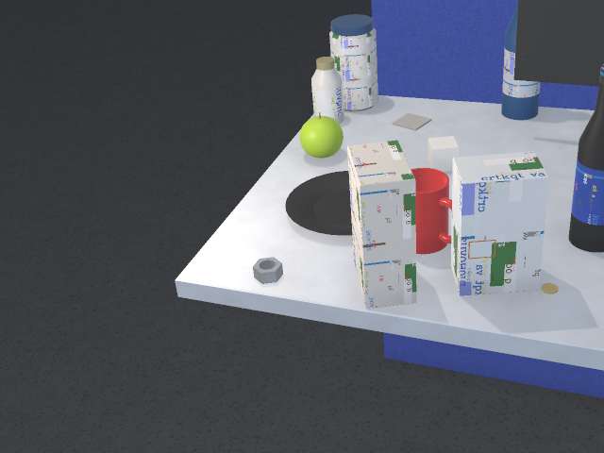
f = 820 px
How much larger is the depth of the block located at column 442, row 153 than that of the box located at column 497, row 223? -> The block located at column 442, row 153 is 0.3 m farther back.
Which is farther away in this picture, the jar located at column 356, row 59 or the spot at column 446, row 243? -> It would be the jar located at column 356, row 59.
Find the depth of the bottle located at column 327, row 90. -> It's 1.4 m away.
